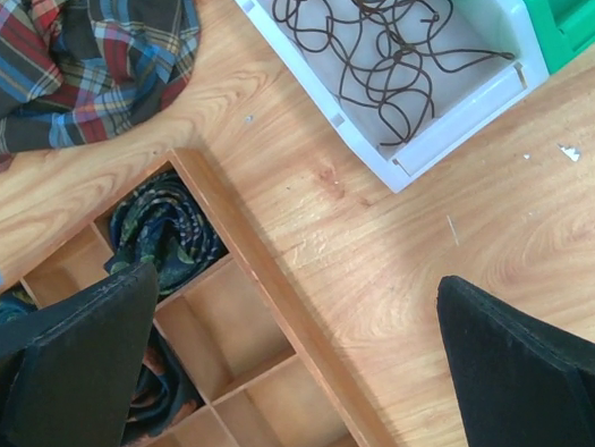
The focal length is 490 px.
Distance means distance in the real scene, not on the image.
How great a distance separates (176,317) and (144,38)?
21.9 centimetres

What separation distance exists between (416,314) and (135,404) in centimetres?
22.7

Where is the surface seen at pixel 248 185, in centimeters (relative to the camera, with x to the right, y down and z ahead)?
(-3.9, -3.0, 38.9)

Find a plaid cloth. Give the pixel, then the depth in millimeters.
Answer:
(1, 41), 366 millimeters

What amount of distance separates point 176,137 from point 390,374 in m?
0.25

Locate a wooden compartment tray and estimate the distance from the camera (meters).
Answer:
[262,269], 0.361 meters

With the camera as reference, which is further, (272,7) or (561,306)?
(561,306)

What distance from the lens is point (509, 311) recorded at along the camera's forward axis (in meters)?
0.11

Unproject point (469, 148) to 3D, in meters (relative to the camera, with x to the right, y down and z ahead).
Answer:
(0.122, -0.053, 0.345)

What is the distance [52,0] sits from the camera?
36.8cm

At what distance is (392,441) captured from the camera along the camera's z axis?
382 mm

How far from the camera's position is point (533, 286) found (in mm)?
346

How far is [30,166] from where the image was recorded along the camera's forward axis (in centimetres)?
43.6

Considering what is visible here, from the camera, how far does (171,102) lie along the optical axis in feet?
1.29

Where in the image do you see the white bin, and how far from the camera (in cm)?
[442, 150], 31.7 cm

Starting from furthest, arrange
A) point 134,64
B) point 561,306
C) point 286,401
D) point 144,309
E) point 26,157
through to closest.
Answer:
1. point 26,157
2. point 286,401
3. point 134,64
4. point 561,306
5. point 144,309

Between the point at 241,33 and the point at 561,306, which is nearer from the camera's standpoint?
the point at 561,306

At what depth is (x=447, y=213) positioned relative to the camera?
1.165ft

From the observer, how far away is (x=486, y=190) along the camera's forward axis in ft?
1.14
